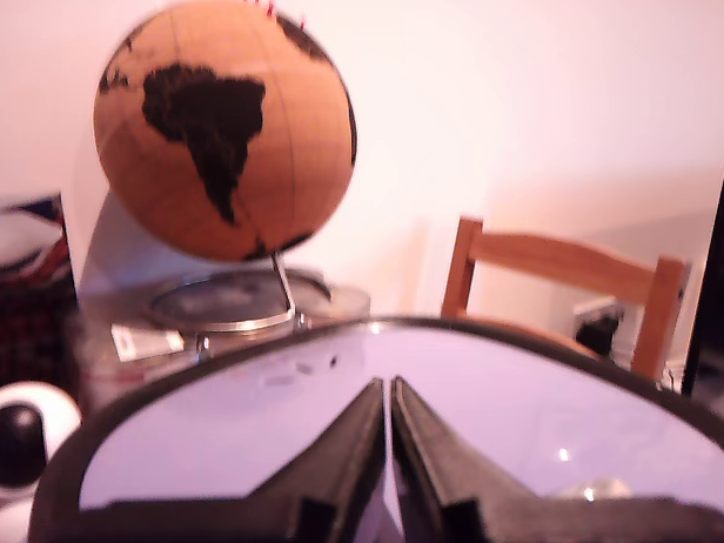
Is the gap between the camera and the spot at <0, 35> smaller than 33 cm? no
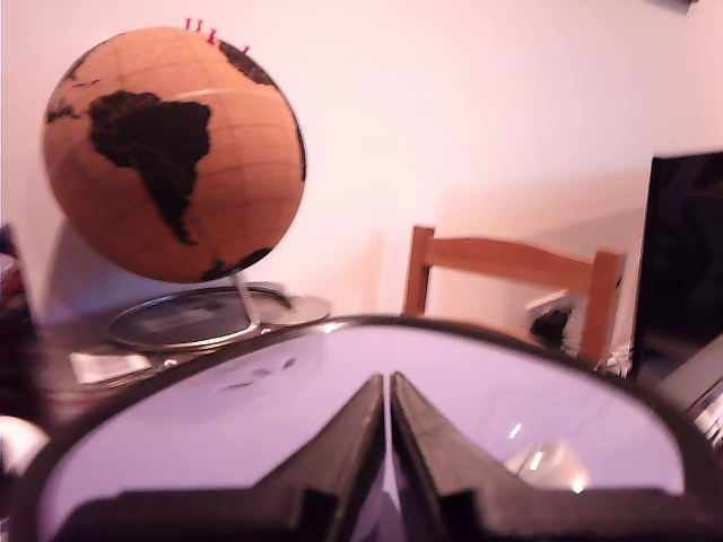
Is the gap between the camera and the spot at <8, 106> smaller than 80 cm? yes
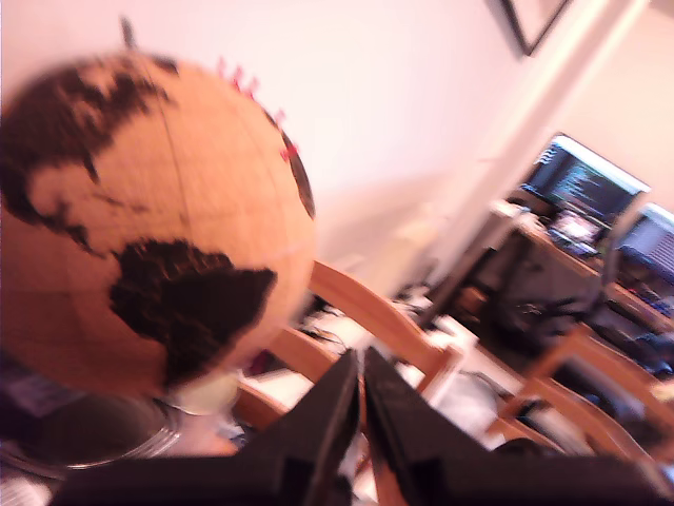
Is the gap between the camera and the spot at <585, 485> smaller than 2 cm? no
